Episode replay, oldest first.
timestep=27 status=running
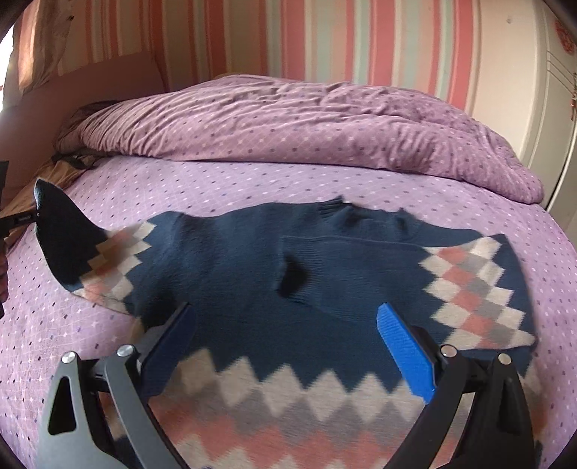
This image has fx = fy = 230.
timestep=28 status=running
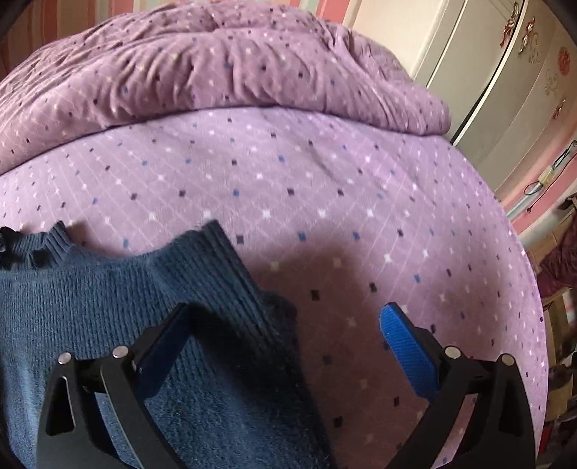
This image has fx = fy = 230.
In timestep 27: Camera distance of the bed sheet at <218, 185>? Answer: The depth is 47.3 cm.
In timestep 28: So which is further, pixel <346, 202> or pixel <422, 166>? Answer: Pixel <422, 166> is deeper.
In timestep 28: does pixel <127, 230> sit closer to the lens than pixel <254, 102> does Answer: Yes
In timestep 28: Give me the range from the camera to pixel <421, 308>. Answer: It's about 17.6 cm away.
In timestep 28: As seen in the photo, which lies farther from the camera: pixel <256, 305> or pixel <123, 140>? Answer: Pixel <123, 140>, it's more distant.
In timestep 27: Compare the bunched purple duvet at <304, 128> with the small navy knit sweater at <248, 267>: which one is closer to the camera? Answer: The small navy knit sweater.
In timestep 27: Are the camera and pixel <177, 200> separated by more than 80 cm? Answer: No
